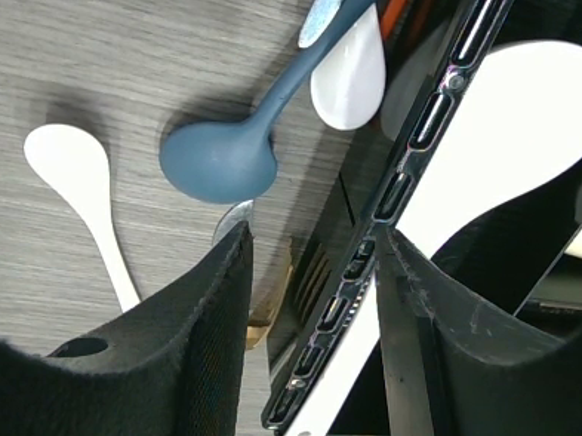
sensor-to-small white ceramic spoon at pixel 68,159 distance:
19.6 centimeters
the blue spoon at pixel 222,163 distance (gripper tips):
6.7 centimeters
end effector lateral offset to the small white ceramic spoon at pixel 68,159:
8.5 centimeters left
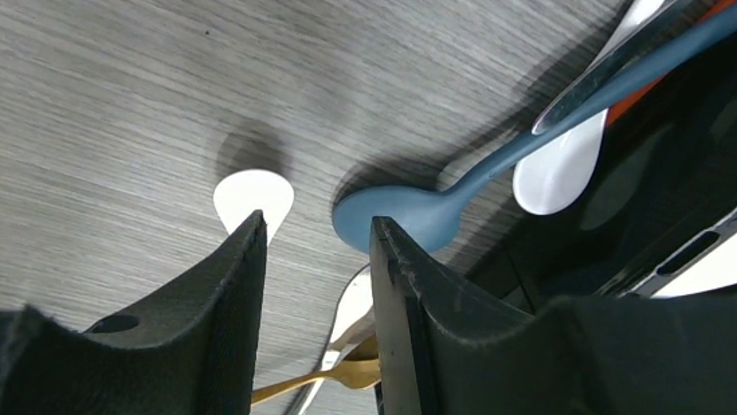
sensor-to-blue spoon at pixel 430,215 distance:
17.1 centimeters
the small white ceramic spoon at pixel 250,190 distance (gripper tips):
2.7 centimeters
end effector lateral offset to the blue spoon at pixel 430,215:
3.5 centimeters right
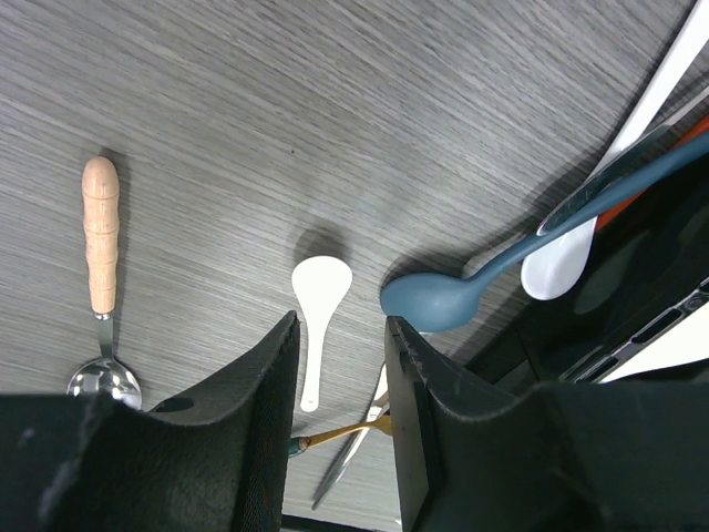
sensor-to-blue spoon at pixel 437,302 distance:
18.7 centimeters
the white spoon at pixel 321,279 distance (gripper tips):
3.7 centimeters
end effector lateral offset to the blue spoon at pixel 437,302:
3.9 centimeters right
